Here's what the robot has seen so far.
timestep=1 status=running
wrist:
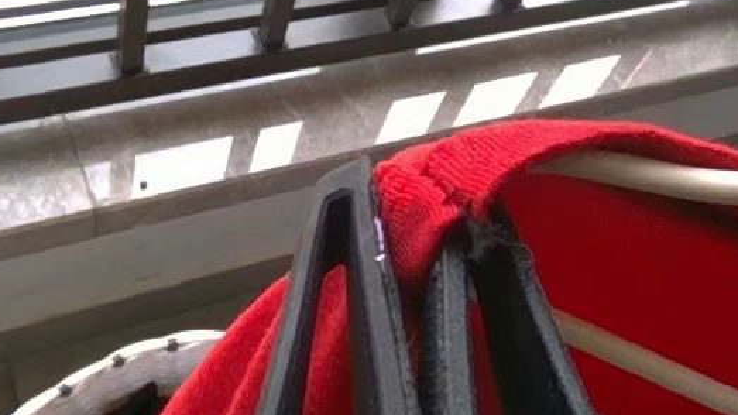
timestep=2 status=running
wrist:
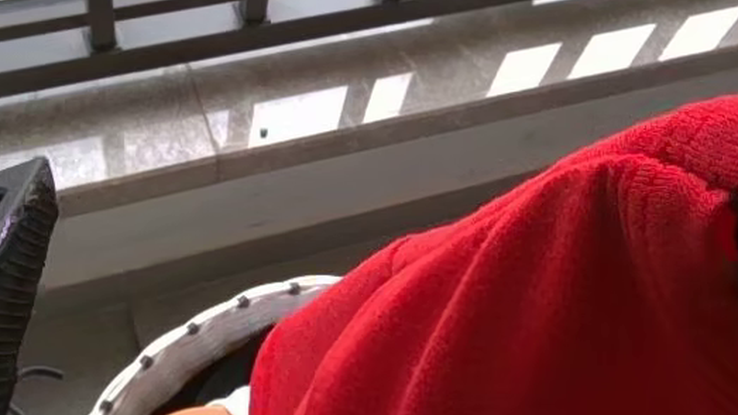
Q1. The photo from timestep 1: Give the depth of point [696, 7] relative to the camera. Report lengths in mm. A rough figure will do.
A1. 1090

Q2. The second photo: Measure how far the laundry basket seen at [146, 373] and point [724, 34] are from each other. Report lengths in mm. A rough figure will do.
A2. 687

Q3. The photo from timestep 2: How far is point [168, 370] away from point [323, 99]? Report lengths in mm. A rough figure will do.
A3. 296

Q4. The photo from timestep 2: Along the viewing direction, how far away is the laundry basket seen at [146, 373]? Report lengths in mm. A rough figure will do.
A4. 619

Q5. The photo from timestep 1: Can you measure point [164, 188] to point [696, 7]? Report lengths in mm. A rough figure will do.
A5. 674

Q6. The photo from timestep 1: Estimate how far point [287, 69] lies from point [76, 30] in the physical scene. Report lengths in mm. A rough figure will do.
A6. 186

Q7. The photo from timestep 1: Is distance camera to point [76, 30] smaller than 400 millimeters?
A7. no

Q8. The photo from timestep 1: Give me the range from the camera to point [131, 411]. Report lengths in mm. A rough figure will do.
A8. 656

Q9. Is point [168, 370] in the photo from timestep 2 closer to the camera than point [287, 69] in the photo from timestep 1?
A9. yes

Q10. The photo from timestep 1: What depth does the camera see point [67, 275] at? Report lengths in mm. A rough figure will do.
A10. 815

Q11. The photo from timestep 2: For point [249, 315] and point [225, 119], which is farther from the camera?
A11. point [225, 119]

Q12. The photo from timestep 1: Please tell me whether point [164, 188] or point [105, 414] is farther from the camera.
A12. point [164, 188]

